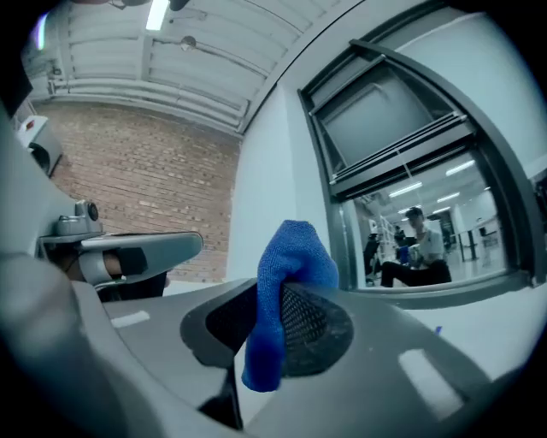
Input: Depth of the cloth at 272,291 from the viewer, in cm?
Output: 9.4 cm
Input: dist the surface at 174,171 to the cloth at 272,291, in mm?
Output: 1698 mm
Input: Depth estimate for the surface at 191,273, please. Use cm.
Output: 111.8 cm
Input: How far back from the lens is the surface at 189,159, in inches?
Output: 54.1 in
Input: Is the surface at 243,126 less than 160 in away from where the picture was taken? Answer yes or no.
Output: yes
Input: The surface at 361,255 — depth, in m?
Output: 0.701 m
